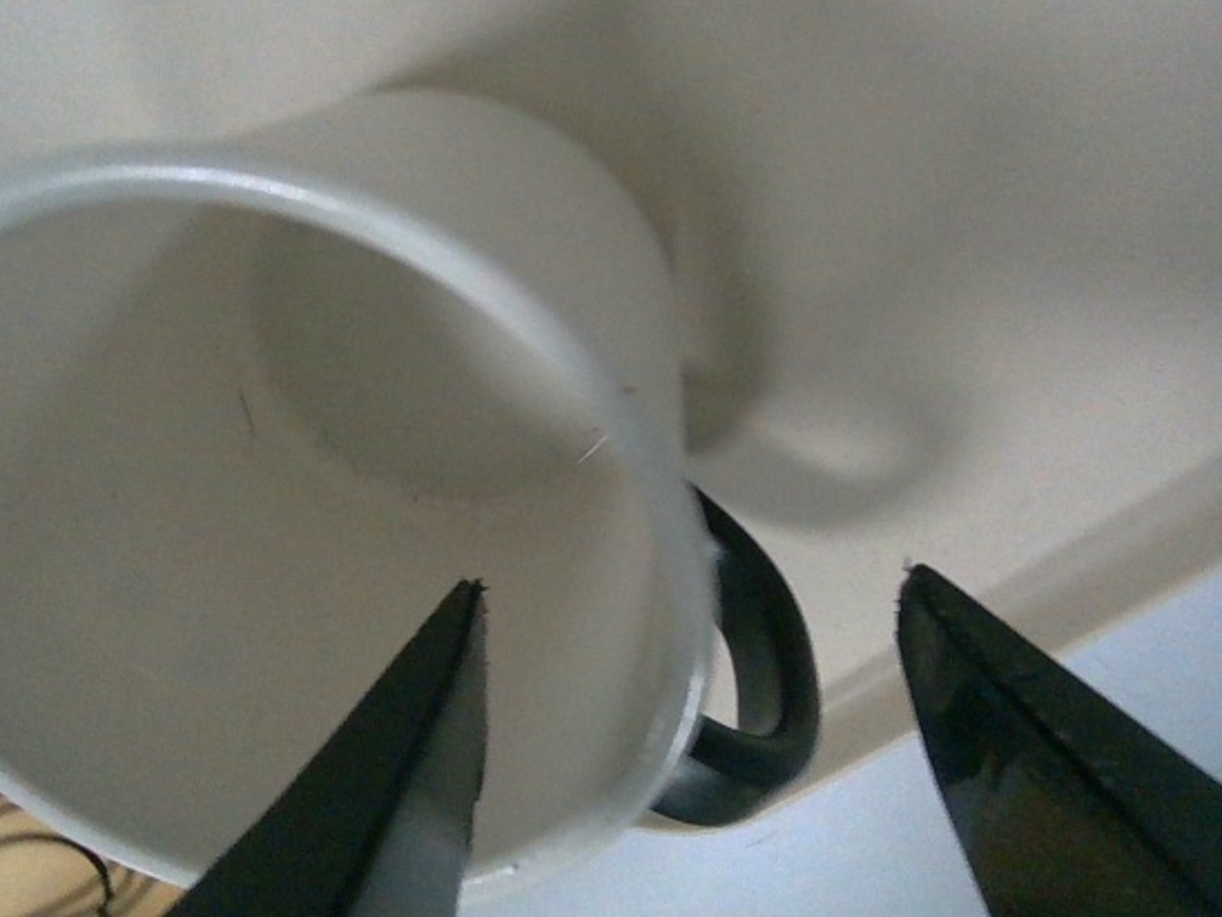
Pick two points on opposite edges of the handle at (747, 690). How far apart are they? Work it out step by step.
True size ≈ 3.6 cm
Edges: (729, 823), (767, 556)
Size in the image = √((767 − 729)² + (823 − 556)²) = 270 px
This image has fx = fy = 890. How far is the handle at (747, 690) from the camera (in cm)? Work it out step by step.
Depth = focal length × true size / size in the image = 890 × 3.6 / 270 = 11.9 cm
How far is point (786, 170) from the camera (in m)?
0.151
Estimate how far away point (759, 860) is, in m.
0.219
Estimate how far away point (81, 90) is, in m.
0.162
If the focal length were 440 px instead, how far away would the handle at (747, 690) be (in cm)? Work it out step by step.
Depth = focal length × true size / size in the image = 440 × 3.6 / 270 = 5.9 cm
